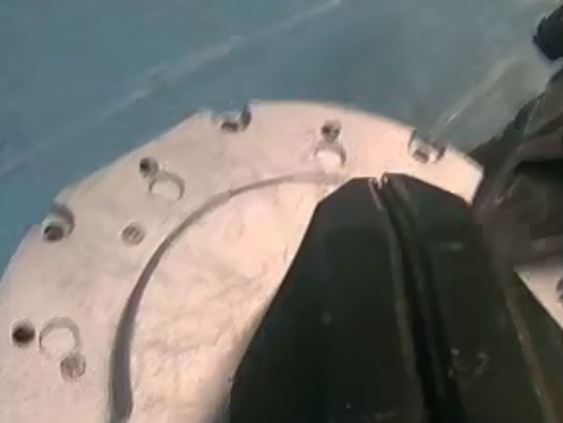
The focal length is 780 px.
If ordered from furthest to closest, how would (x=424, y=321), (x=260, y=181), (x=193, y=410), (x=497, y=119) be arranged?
(x=497, y=119) → (x=260, y=181) → (x=193, y=410) → (x=424, y=321)

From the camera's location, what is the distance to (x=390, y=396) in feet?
0.203

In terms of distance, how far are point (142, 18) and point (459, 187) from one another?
0.134 metres

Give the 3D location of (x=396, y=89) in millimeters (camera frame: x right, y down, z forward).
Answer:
(33, -35, 216)

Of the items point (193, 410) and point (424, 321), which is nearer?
point (424, 321)

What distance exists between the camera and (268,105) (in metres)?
0.126

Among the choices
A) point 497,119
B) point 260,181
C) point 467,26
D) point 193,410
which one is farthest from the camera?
point 467,26

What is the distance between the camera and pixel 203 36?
0.722 ft

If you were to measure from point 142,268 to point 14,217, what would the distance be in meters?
0.073

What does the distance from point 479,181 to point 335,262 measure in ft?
0.177

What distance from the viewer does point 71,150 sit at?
18.4 cm

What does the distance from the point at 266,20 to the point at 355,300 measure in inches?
6.81

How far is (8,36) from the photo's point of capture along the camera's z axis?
208 mm

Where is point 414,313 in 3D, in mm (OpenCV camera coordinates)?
(12, 9, 71)

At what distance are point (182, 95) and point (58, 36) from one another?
0.041m

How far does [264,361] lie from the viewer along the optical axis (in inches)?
2.95

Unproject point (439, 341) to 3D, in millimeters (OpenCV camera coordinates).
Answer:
(14, 11, 66)

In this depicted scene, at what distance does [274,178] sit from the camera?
0.389 feet

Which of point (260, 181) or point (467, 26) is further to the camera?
point (467, 26)

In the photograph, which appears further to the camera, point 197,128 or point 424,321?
point 197,128

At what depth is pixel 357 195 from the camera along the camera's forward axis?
89 mm

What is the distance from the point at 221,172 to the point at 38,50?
11.0cm

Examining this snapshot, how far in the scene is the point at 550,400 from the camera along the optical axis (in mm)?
64
